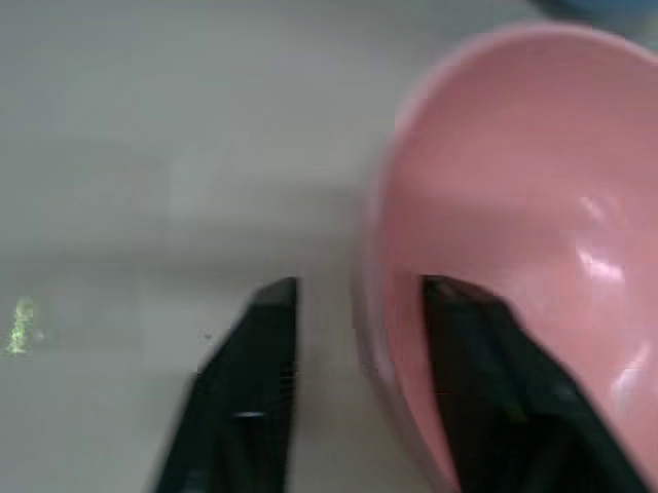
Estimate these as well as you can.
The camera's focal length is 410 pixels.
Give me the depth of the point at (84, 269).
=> 11 cm
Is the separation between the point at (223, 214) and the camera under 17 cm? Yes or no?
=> Yes
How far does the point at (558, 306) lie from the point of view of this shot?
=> 14 cm
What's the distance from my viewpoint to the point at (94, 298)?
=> 11 cm
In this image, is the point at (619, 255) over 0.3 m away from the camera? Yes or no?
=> No
